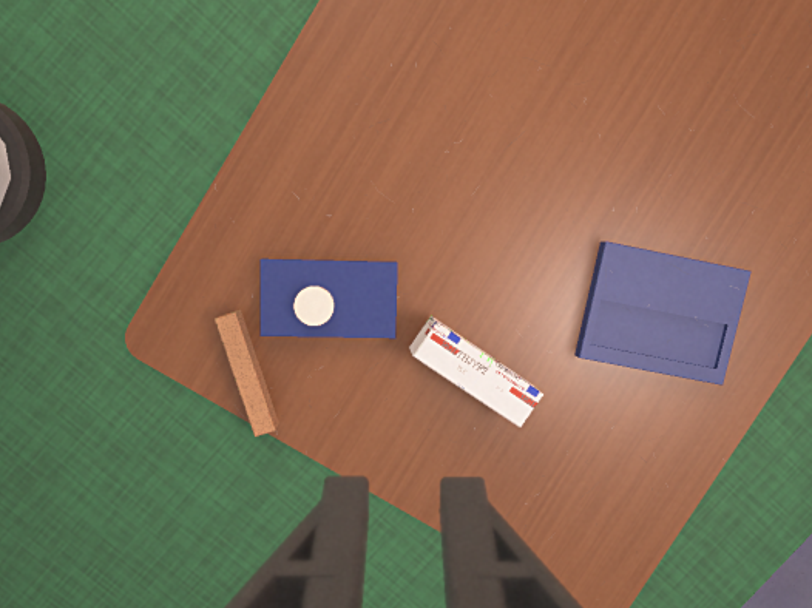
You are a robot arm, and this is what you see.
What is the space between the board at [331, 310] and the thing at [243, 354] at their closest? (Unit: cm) 0.7
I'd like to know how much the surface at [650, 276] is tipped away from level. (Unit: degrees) 0
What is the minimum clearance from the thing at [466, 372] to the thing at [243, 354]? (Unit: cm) 9.2
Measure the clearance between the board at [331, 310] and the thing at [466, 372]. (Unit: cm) 1.1
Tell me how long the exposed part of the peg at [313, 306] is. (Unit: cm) 0.7
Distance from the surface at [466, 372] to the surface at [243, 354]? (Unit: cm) 13.2
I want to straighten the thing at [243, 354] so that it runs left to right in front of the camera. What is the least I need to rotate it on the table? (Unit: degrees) 73
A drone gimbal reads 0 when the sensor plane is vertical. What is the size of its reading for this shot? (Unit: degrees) 83
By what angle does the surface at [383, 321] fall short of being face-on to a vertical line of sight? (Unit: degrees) 0
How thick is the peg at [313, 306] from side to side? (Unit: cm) 2.3
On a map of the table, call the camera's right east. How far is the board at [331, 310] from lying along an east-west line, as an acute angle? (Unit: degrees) 1
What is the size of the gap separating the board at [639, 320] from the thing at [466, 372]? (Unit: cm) 3.3
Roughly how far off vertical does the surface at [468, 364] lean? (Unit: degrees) 90
